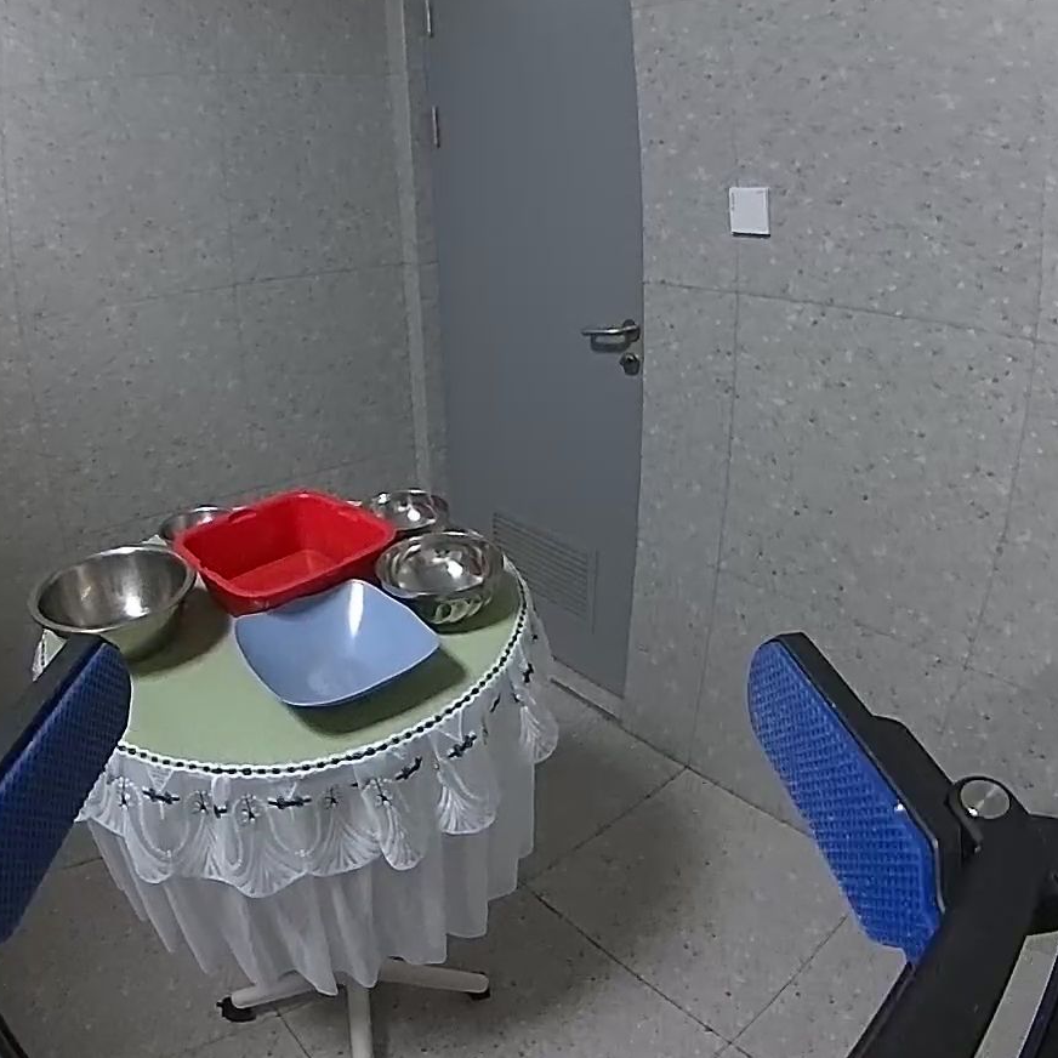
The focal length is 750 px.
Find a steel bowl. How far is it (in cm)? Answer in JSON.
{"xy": [447, 564], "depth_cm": 84.8}
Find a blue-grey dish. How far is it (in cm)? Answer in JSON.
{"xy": [331, 646], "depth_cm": 74.5}
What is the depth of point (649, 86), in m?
1.375
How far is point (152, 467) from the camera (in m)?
2.010
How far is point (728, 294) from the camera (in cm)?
134.2
